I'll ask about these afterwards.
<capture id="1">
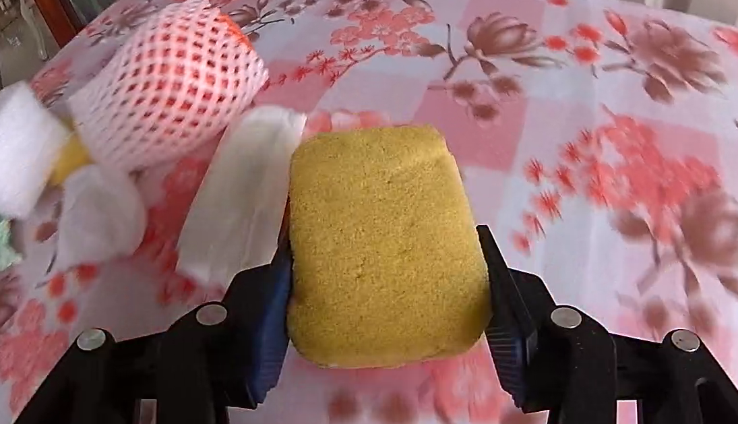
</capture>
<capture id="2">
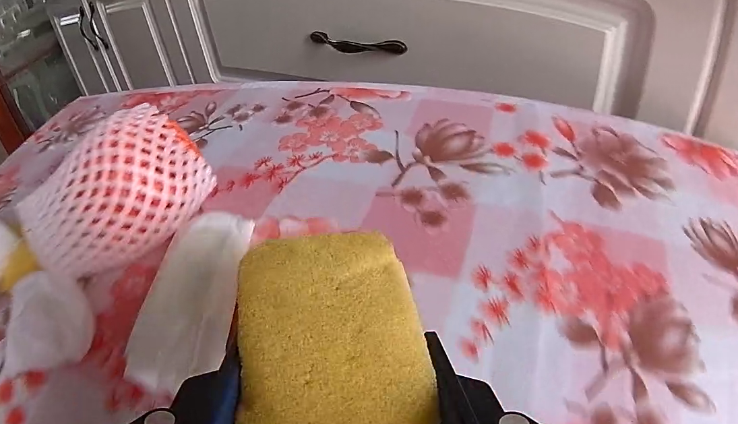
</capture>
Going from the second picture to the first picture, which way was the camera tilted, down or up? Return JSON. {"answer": "down"}
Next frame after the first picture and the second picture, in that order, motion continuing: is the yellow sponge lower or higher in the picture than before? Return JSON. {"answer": "lower"}
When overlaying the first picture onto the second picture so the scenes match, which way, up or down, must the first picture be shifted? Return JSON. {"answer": "down"}
